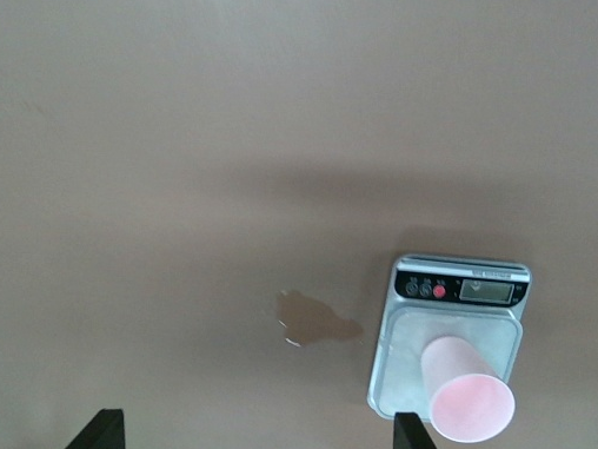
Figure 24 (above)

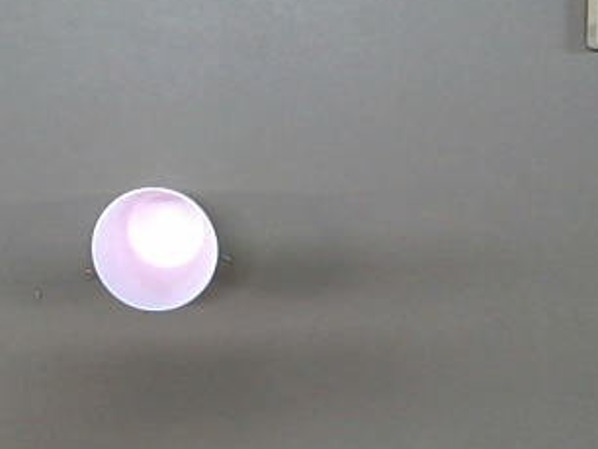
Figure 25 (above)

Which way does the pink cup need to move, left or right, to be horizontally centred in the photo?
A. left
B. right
B

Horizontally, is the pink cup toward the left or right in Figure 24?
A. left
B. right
B

